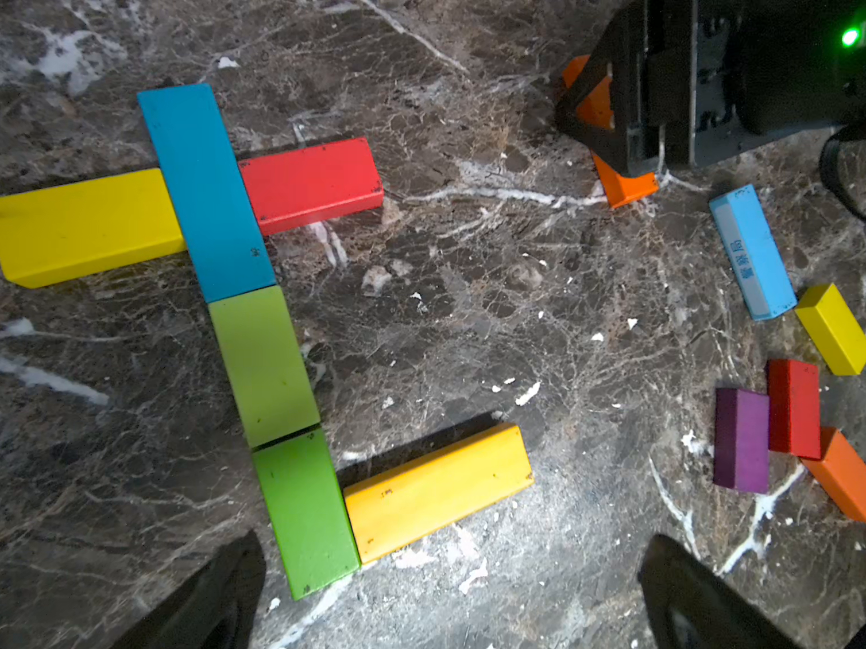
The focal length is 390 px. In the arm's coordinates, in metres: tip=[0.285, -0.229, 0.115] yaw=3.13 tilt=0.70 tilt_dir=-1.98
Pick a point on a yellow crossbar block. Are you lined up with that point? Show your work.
Yellow crossbar block: pixel (81, 227)
Spot straight below the gripper: (387, 484)
Error right in the picture ≈ -0.123 m
Error up in the picture ≈ 0.098 m
Picture right, in the arm's axes = (cos(yaw), sin(yaw)) = (cos(3.13), sin(3.13)) = (-1.000, 0.012)
Picture up, in the arm's axes = (-sin(yaw), cos(yaw)) = (-0.012, -1.000)
Move = error right * picture right + error up * picture up = -0.123 * (-1.000, 0.012) + 0.098 * (-0.012, -1.000) = (0.122, -0.099) m
New position = tip + move = (0.285, -0.229) + (0.122, -0.099) = (0.407, -0.328) m
Length of the move = sqrt(0.122^2 + (-0.099)^2) = 0.157 m
Lined up (within 0.02 m)? 0.157 >= 0.02, so no
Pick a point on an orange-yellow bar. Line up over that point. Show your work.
Orange-yellow bar: pixel (437, 492)
Spot straight below the gripper: (387, 484)
Error right in the picture ≈ 0.024 m
Error up in the picture ≈ -0.005 m
Picture right, in the arm's axes = (cos(yaw), sin(yaw)) = (cos(3.13), sin(3.13)) = (-1.000, 0.012)
Picture up, in the arm's axes = (-sin(yaw), cos(yaw)) = (-0.012, -1.000)
Move = error right * picture right + error up * picture up = 0.024 * (-1.000, 0.012) + (-0.005) * (-0.012, -1.000) = (-0.024, 0.005) m
New position = tip + move = (0.285, -0.229) + (-0.024, 0.005) = (0.261, -0.224) m
Length of the move = sqrt((-0.024)^2 + 0.005^2) = 0.025 m
Lined up before the move (within 0.02 m)? 0.025 >= 0.02, so no
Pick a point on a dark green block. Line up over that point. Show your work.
Dark green block: pixel (308, 512)
Spot straight below the gripper: (387, 484)
Error right in the picture ≈ -0.033 m
Error up in the picture ≈ -0.008 m
Picture right, in the arm's axes = (cos(yaw), sin(yaw)) = (cos(3.13), sin(3.13)) = (-1.000, 0.012)
Picture up, in the arm's axes = (-sin(yaw), cos(yaw)) = (-0.012, -1.000)
Move = error right * picture right + error up * picture up = -0.033 * (-1.000, 0.012) + (-0.008) * (-0.012, -1.000) = (0.033, 0.008) m
New position = tip + move = (0.285, -0.229) + (0.033, 0.008) = (0.318, -0.221) m
Length of the move = sqrt(0.033^2 + 0.008^2) = 0.034 m
Lined up before the move (within 0.02 m)? 0.034 >= 0.02, so no
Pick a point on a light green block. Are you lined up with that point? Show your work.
Light green block: pixel (263, 363)
Spot straight below the gripper: (387, 484)
Error right in the picture ≈ -0.055 m
Error up in the picture ≈ 0.049 m
Picture right, in the arm's axes = (cos(yaw), sin(yaw)) = (cos(3.13), sin(3.13)) = (-1.000, 0.012)
Picture up, in the arm's axes = (-sin(yaw), cos(yaw)) = (-0.012, -1.000)
Move = error right * picture right + error up * picture up = -0.055 * (-1.000, 0.012) + 0.049 * (-0.012, -1.000) = (0.054, -0.050) m
New position = tip + move = (0.285, -0.229) + (0.054, -0.050) = (0.339, -0.279) m
Length of the move = sqrt(0.054^2 + (-0.050)^2) = 0.074 m
Lined up (within 0.02 m)? 0.074 >= 0.02, so no
